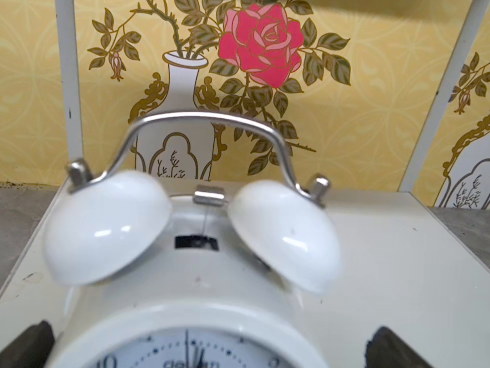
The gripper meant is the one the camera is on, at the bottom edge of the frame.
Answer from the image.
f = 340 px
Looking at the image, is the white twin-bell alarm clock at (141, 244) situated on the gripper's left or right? Left
